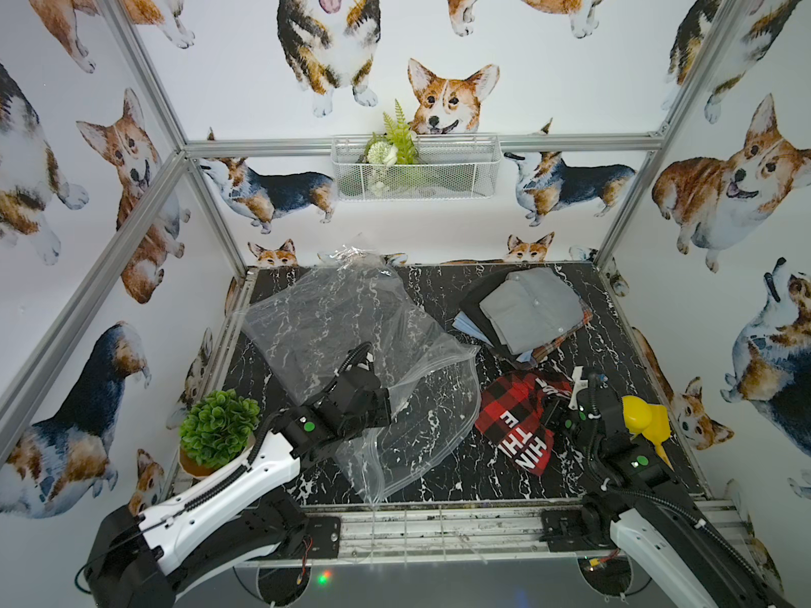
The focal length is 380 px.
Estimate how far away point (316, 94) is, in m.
0.866
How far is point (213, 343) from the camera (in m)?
1.096
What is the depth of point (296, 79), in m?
0.842
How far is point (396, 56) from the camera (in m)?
0.819
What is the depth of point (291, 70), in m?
0.830
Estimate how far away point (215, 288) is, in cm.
122.1
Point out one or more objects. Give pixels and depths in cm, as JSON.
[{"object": "red black checked lettered shirt", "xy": [509, 413], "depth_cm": 88.0}, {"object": "grey button shirt", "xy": [526, 310], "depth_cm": 96.6}, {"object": "red plaid shirt", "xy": [540, 353], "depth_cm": 101.2}, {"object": "black button shirt", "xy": [467, 285], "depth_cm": 119.6}, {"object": "clear plastic vacuum bag", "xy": [310, 317], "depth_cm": 111.6}, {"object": "green potted plant", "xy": [219, 428], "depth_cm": 72.9}]
